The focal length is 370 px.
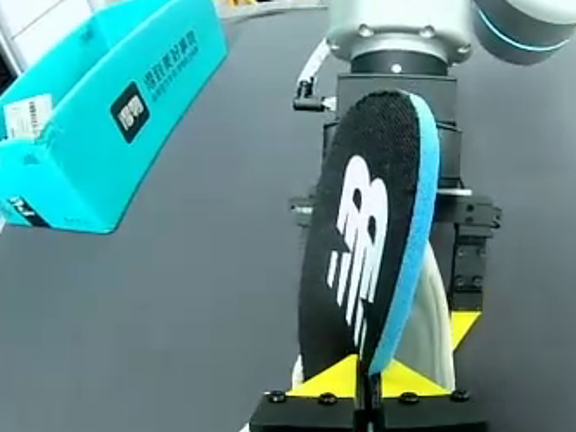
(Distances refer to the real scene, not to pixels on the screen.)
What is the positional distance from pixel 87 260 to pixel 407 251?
0.405 metres

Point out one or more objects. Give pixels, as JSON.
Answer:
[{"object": "blue-edged insole", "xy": [365, 225]}]

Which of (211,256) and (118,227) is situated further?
(118,227)

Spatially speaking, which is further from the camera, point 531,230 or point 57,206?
point 57,206

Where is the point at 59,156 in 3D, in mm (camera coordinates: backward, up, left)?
(-311, 57, 233)

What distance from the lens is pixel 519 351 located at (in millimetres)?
226

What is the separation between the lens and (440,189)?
202 mm

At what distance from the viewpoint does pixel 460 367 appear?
23.3 cm

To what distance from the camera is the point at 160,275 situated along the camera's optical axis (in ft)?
1.144

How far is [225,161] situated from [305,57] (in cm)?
24.7

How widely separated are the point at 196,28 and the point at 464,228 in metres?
0.501

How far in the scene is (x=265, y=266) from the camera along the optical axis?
32.9cm

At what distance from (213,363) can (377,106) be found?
0.808ft

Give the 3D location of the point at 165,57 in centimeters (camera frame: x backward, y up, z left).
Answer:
(-45.3, 21.3, 17.9)

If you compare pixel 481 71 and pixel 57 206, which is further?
pixel 481 71

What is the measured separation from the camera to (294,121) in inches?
17.72

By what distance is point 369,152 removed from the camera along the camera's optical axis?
0.391 ft

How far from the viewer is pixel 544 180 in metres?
0.315
